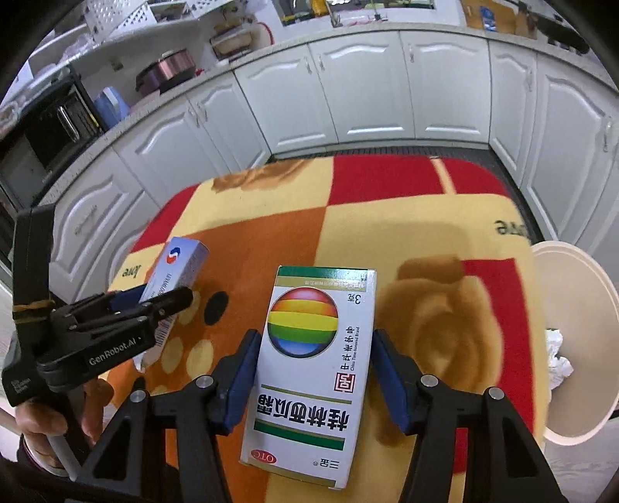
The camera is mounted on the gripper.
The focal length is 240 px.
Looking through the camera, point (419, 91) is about 860 mm away.
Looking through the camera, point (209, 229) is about 293 mm away.
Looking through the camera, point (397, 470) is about 101 mm away.
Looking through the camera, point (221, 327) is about 196 mm away.
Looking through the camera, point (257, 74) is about 946 mm away.
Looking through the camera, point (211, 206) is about 329 mm away.
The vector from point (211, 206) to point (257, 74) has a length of 1184 mm.
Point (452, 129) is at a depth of 977 mm.
